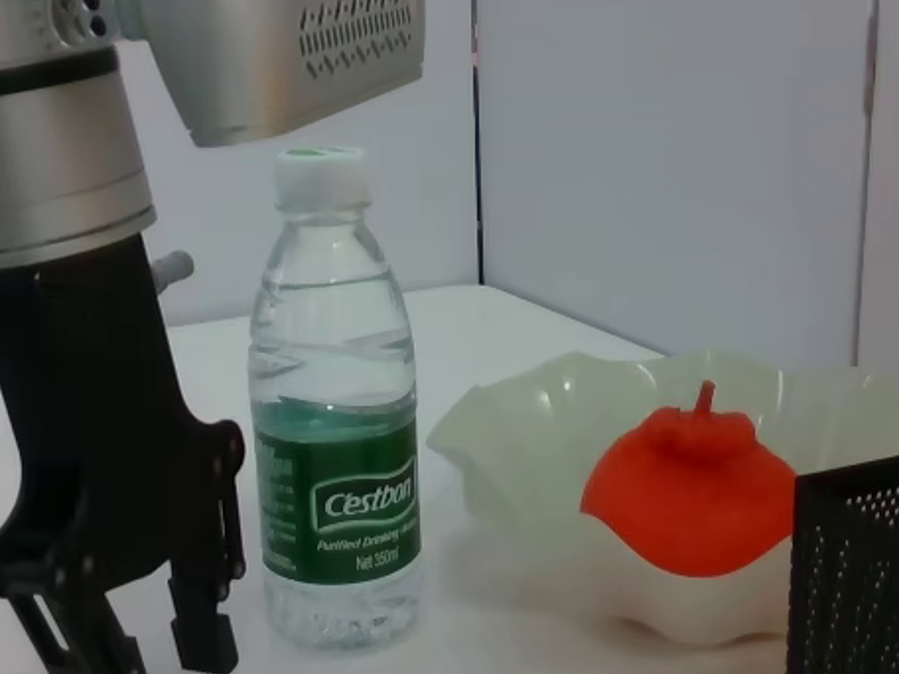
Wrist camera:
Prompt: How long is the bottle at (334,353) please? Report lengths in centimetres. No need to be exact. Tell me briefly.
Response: The actual length of the bottle at (334,353) is close to 18 centimeters.

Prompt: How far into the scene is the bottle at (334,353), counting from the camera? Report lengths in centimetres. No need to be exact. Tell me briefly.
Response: Relative to the camera, the bottle at (334,353) sits at a depth of 40 centimeters.

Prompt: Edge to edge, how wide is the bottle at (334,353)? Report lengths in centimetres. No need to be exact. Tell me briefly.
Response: For the bottle at (334,353), the width is 6 centimeters.

